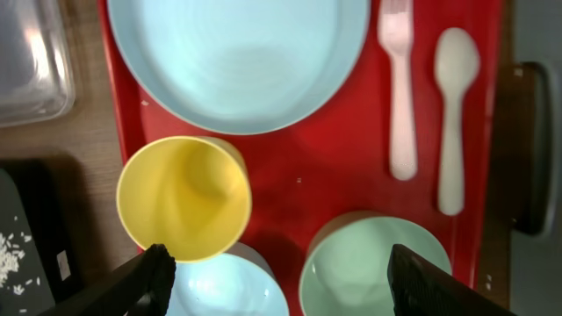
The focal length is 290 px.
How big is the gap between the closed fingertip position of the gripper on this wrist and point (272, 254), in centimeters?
17.4

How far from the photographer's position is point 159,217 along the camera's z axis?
189 mm

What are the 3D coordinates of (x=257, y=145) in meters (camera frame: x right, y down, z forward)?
(-0.020, -0.012, 0.242)

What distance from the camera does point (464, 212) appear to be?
254mm

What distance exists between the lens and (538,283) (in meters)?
0.249

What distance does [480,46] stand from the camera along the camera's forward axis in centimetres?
22.6

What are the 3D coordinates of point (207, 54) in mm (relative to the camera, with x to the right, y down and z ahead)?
(-58, -82, 225)

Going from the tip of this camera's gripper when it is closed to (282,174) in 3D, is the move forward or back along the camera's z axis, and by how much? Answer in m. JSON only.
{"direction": "forward", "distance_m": 0.152}

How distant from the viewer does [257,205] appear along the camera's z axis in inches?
9.90

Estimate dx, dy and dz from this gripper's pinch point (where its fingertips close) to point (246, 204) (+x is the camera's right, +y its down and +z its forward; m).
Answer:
(-0.020, -0.007, 0.074)

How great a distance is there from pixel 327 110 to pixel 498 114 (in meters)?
0.150

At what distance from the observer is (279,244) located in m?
0.259

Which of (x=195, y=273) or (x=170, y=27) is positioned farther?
(x=195, y=273)

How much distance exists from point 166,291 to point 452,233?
0.261 metres

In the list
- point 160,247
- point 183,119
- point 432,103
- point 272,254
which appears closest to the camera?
point 160,247

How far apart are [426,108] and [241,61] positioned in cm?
15.8

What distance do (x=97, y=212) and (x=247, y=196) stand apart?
0.169 meters

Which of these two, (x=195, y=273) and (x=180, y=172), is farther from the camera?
(x=195, y=273)

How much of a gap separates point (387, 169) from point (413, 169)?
2.1cm

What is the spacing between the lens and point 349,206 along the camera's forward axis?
10.00 inches

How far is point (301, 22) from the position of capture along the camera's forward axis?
0.222 metres

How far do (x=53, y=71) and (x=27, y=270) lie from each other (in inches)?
7.05

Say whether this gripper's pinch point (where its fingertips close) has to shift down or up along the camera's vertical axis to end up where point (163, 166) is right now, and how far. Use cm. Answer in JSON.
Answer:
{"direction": "up", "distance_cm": 2.9}

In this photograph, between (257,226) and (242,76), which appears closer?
(242,76)

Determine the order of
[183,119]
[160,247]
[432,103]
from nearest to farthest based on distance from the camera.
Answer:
[160,247], [183,119], [432,103]

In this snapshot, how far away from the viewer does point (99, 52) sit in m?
0.227

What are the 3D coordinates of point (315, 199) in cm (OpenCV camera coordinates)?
(3.0, 3.6, 25.2)
